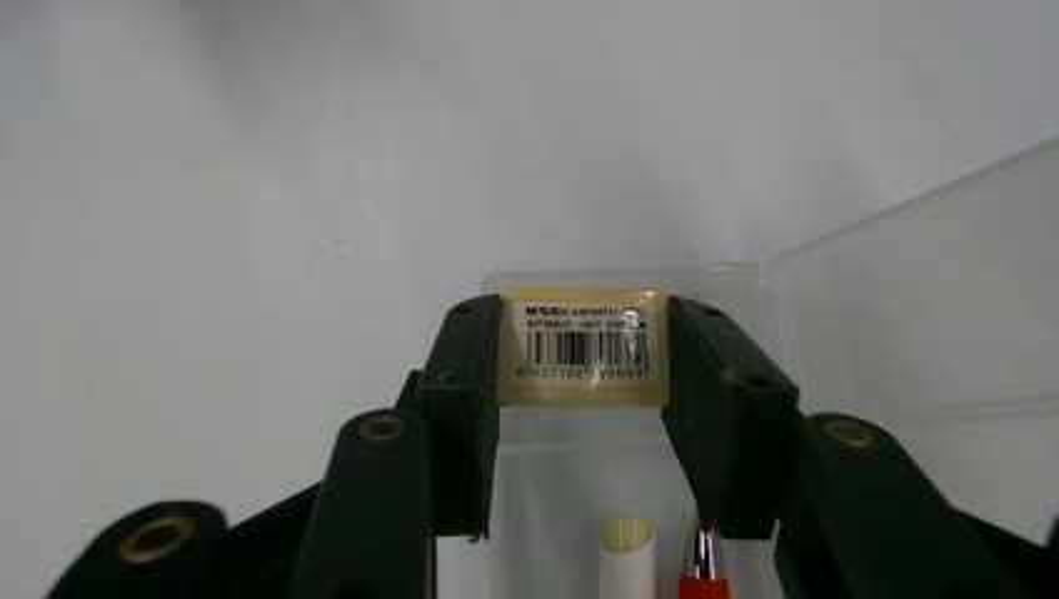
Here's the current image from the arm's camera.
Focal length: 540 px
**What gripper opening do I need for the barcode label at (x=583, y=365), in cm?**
1.3 cm

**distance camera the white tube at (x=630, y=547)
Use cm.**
12.6 cm

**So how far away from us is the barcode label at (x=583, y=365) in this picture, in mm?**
86 mm

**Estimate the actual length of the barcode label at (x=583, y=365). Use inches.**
0.9 in

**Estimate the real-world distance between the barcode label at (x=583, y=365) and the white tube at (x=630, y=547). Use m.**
0.064 m

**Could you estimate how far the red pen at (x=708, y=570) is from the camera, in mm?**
128 mm

